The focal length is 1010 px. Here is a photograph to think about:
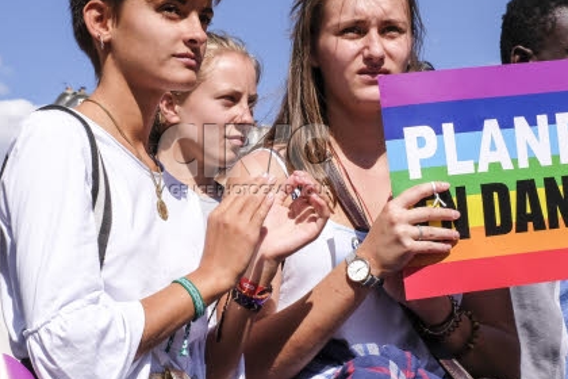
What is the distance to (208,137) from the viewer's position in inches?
207

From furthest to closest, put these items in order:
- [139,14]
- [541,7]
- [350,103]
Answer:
[541,7] → [350,103] → [139,14]

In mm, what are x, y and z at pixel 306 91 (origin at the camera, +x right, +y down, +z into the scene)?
(77, -339, 3505)

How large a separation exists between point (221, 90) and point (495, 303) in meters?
2.43

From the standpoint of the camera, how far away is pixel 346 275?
2.90 metres

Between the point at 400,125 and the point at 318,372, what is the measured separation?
766 mm

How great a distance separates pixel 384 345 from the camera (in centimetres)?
297

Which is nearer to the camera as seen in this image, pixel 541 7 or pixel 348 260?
pixel 348 260

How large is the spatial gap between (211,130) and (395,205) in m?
2.50

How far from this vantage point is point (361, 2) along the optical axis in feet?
11.2

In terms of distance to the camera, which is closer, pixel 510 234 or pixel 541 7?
pixel 510 234

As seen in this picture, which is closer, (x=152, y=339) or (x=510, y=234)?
(x=152, y=339)

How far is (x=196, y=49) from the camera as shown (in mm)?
2803

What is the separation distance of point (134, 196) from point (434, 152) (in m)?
0.95

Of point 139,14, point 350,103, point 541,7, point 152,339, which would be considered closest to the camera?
point 152,339

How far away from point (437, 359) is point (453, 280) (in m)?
0.27

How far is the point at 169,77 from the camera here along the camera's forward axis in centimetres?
273

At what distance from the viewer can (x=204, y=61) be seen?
209 inches

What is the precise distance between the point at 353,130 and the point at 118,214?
3.94ft

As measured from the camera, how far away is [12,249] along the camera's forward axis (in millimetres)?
2357

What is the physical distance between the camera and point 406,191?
9.64ft

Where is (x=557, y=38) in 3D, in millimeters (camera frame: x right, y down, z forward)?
(1290, -712, 4818)

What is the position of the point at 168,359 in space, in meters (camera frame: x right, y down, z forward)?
(-0.29, 0.42, 2.53)
